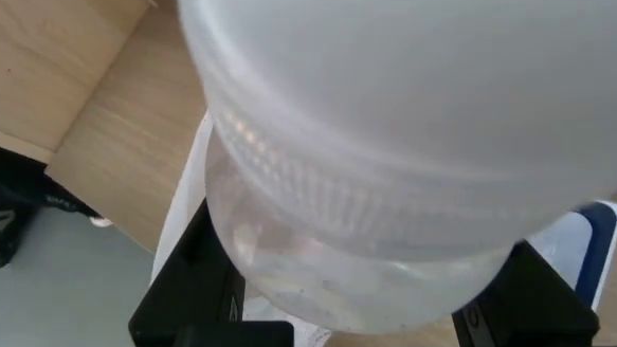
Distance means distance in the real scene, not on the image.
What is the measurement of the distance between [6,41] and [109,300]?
1046mm

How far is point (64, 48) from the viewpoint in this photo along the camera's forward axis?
503mm

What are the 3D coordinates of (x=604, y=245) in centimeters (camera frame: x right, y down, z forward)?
(19.9, 4.9, 23.3)

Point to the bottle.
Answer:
(392, 143)

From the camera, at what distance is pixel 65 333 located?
3.989ft

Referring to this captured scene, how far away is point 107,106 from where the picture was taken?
0.56 meters

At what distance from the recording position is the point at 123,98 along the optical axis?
553 millimetres

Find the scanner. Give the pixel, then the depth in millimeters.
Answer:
(594, 248), 234 millimeters

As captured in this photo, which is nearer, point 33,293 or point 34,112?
point 34,112

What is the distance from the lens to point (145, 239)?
17.20 inches

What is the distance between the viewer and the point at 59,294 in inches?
49.63

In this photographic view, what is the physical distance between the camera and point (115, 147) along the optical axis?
516 millimetres

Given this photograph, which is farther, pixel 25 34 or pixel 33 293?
pixel 33 293

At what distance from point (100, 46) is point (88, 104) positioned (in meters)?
0.10

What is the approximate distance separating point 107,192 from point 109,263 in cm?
93.5

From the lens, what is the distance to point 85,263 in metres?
1.27

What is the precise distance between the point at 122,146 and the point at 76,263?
1045mm

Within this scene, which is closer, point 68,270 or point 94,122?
point 94,122

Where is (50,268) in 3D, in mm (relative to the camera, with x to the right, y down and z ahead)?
(-995, 366, 1310)
